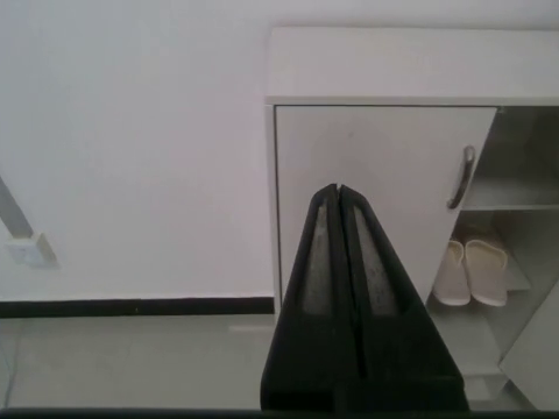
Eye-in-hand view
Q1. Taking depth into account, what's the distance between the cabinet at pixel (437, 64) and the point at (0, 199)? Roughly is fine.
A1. 81 cm

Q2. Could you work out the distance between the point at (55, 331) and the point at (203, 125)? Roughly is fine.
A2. 71 cm

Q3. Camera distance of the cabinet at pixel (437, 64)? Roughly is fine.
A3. 42 cm

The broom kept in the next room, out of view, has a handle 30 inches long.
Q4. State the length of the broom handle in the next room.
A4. The broom handle is 30 inches long.

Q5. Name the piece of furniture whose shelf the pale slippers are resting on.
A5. The white cabinet

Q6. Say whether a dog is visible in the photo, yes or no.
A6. No

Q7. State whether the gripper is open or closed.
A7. Closed

